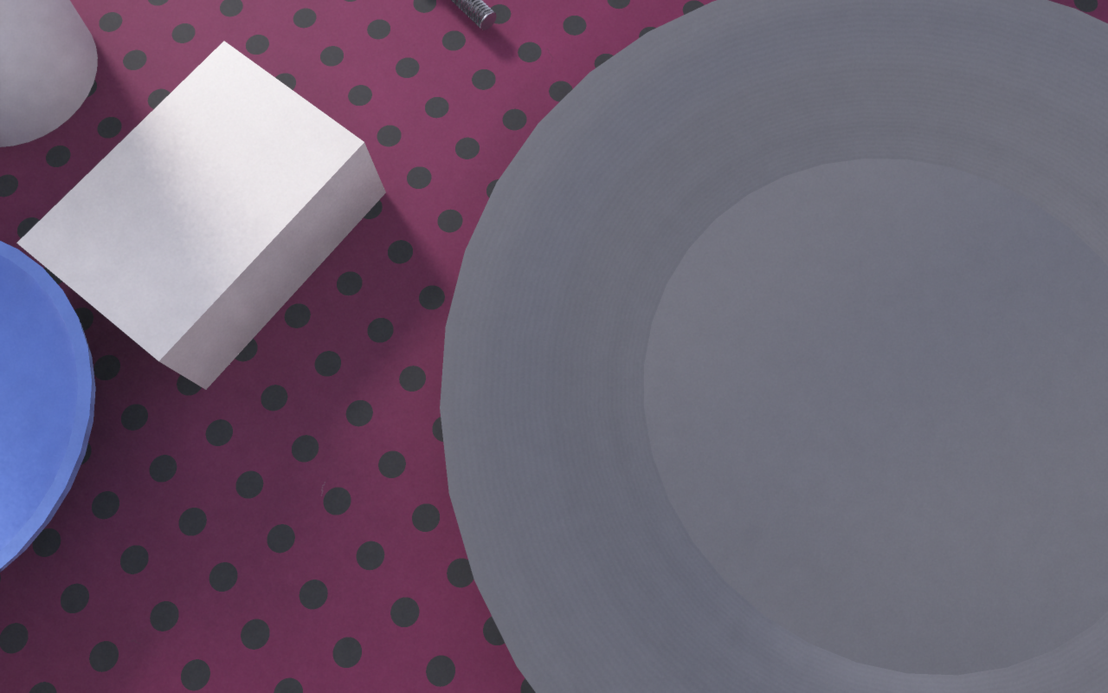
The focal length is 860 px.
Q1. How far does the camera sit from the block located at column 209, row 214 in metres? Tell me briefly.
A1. Roughly 0.199 metres from the viewpoint.

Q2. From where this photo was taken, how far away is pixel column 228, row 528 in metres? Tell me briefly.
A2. Roughly 0.203 metres.

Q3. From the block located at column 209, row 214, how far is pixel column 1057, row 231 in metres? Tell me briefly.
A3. Best guess: 0.209 metres.

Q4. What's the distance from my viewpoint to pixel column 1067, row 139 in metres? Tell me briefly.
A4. Somewhere near 0.220 metres.

